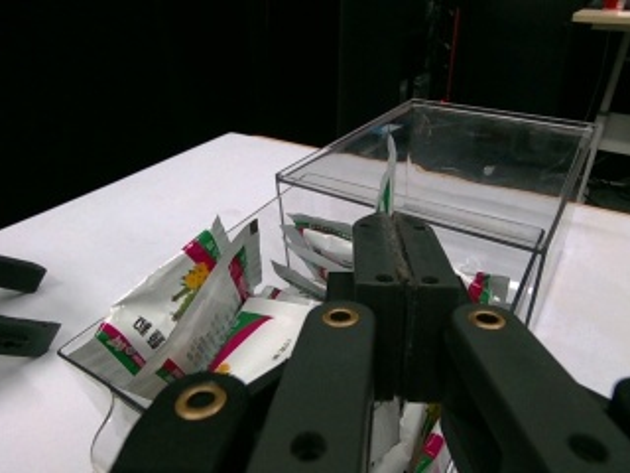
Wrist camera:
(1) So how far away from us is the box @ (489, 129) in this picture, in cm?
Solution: It's about 35 cm away.
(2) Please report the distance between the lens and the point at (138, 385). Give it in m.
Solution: That's 0.16 m.
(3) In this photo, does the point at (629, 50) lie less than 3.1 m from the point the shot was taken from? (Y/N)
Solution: Y
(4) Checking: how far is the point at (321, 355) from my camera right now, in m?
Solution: The point at (321, 355) sits about 0.06 m away.
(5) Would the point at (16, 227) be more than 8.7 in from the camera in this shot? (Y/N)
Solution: Y
